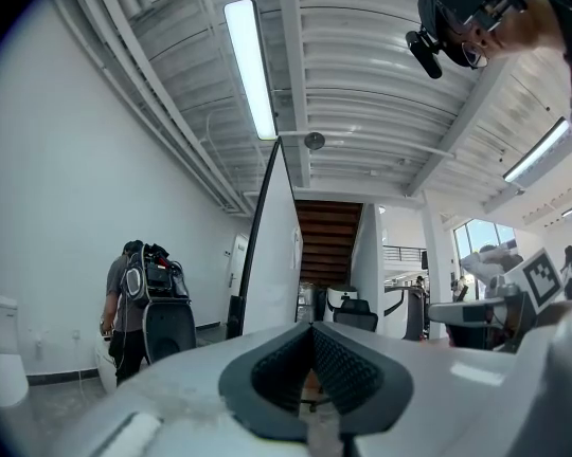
What margin of depth does the spot at pixel <371, 207> have over the spot at pixel <293, 138>? Round it.
About 2 feet.
What's the length of the vector from the spot at pixel <404, 168> to the spot at pixel <371, 207>? Round it.
About 3 feet.
distance camera the spot at pixel <404, 168>
Round it.
About 6 feet.
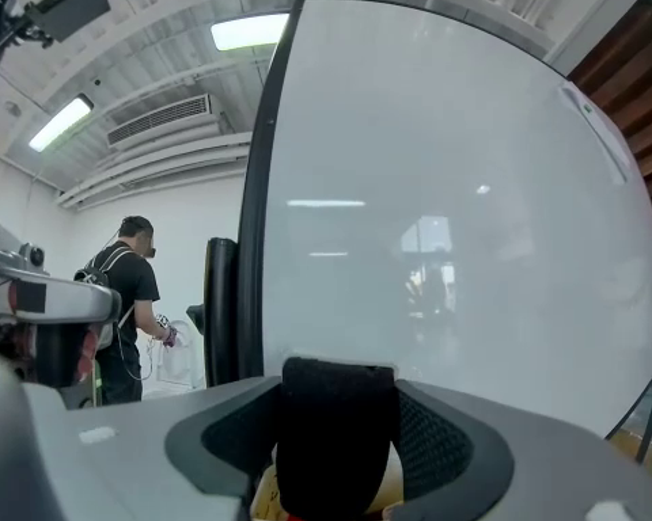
What's the length of the vector from the spot at pixel <179, 177> to the spot at pixel <296, 99>? Round it.
About 10 feet.
distance camera the spot at pixel <179, 177>
Round it.
About 7 feet.
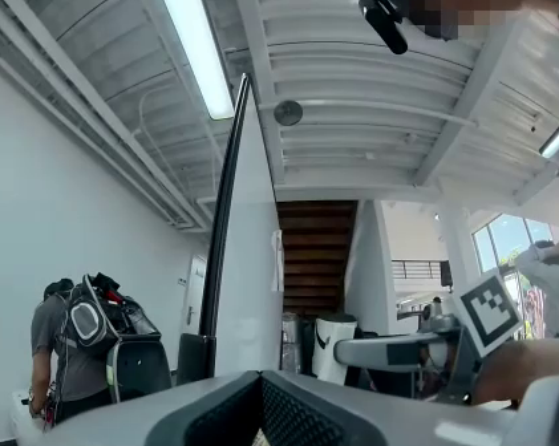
What's the length of the vector from the spot at pixel <170, 198> to the spot at pixel <339, 247>? Round it.
About 8 feet.
distance camera the spot at pixel <102, 179>
Round it.
About 6 feet.
